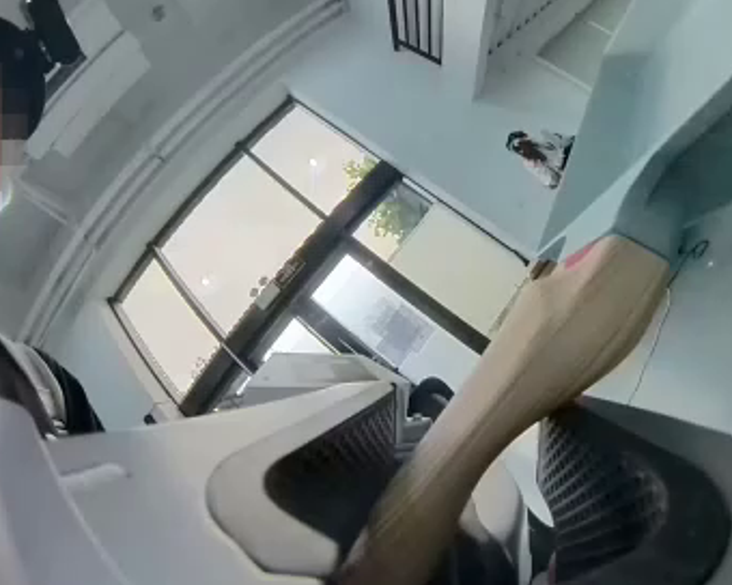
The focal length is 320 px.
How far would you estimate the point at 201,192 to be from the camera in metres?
3.979

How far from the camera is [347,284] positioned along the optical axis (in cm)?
342.4

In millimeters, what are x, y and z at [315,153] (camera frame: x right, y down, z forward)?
(-657, -1606, 3719)

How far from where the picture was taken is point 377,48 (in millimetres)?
3498

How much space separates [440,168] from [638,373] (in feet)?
8.566

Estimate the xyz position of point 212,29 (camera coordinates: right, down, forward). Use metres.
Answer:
(-1.925, -2.750, 2.933)

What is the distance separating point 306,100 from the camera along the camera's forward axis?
3.676 m

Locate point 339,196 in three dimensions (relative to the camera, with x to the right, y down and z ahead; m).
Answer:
(-0.323, -1.037, 3.551)

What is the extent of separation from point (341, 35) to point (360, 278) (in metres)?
3.295

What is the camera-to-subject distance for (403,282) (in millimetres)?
3277

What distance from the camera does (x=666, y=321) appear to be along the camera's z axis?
1.383 m

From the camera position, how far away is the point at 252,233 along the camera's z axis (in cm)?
371.8

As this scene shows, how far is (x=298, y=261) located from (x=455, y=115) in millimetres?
2344

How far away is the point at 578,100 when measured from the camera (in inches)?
111.64

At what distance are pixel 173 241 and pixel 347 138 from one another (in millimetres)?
2488

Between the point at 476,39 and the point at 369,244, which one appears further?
the point at 369,244

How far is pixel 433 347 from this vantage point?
3138 mm

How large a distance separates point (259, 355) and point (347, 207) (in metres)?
1.803

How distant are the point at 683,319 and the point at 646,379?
402 mm

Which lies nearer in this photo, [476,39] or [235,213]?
[476,39]
